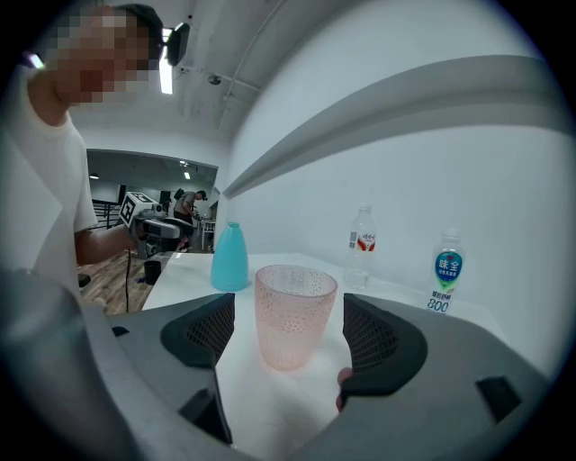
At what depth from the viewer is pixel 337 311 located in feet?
0.728

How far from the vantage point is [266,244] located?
118.3cm

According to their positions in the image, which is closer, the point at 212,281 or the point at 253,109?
the point at 212,281

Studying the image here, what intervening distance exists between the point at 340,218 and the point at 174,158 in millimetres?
3348

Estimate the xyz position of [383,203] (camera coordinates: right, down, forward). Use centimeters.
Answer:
(36.0, -9.3, 43.9)

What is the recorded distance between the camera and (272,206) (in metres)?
1.158

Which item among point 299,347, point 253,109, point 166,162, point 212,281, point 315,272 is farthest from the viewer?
point 166,162

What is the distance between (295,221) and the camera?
874 mm

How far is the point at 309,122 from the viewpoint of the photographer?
0.616 m

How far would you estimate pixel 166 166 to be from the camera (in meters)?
3.269

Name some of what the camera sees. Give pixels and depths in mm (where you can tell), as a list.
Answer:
- small bottle [447,271]
- pink dimpled plastic cup [295,311]: 89 mm

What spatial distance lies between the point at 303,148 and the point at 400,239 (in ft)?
2.584

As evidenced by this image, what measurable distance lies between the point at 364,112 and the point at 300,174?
1.706ft

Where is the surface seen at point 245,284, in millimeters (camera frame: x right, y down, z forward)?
(-89, 120, 270)

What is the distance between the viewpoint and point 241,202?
1932mm

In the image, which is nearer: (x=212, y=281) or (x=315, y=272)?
(x=315, y=272)

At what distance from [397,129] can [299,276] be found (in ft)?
2.140

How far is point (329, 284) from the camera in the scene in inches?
4.90
